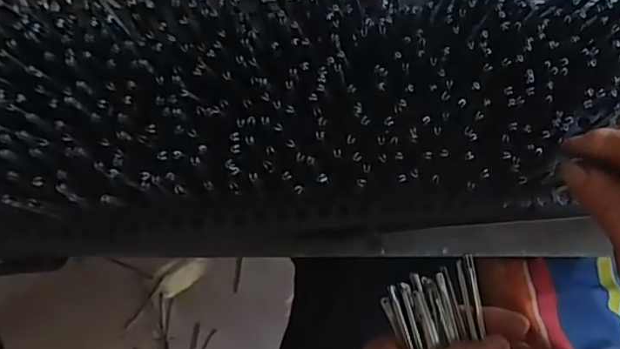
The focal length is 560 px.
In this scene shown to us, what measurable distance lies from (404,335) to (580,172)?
12.4 cm

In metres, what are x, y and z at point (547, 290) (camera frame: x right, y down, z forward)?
(0.178, 0.086, 0.394)

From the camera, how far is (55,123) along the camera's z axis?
305mm

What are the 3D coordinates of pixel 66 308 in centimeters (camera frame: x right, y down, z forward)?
(-36.8, 21.0, 98.0)

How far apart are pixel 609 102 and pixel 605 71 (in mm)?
17

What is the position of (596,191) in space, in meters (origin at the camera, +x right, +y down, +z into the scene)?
(0.128, 0.008, 0.230)

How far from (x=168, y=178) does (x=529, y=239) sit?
247mm

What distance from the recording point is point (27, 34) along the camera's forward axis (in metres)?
0.313

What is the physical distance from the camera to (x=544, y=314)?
38.1 centimetres

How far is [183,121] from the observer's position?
0.296 meters

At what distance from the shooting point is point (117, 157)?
29.9 cm

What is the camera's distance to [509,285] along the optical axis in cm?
39.9

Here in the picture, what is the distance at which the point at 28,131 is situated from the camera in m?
0.306

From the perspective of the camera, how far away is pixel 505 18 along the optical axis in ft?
0.926

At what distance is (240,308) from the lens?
948 mm
